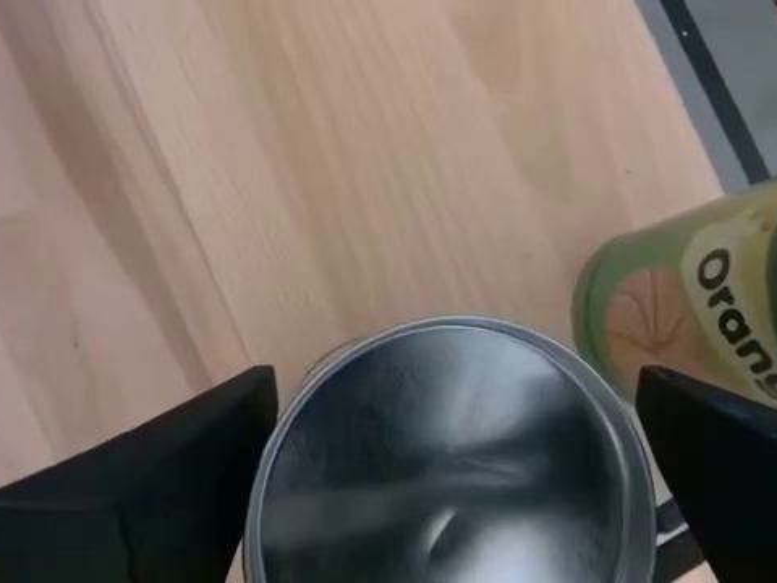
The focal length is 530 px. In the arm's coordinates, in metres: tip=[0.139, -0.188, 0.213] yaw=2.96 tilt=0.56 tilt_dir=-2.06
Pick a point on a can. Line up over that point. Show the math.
Can: pixel (452, 462)
Going straight down, the gripper lands at: (467, 383)
Gap right in the picture ≈ -0.008 m
Gap up in the picture ≈ -0.014 m
Picture right, in the arm's axes = (cos(yaw), sin(yaw)) = (cos(2.96), sin(2.96)) = (-0.984, 0.181)
Picture up, in the arm's axes = (-sin(yaw), cos(yaw)) = (-0.181, -0.984)
Move = gap right · picture right + gap up · picture up = -0.008 · (-0.984, 0.181) + (-0.014) · (-0.181, -0.984) = (0.010, 0.012) m
New position = tip + move = (0.139, -0.188) + (0.010, 0.012) = (0.149, -0.176) m
Length of the move = √(0.010² + 0.012²) = 0.016 m
Lined up already (within 0.02 m)? 0.016 < 0.02, so yes
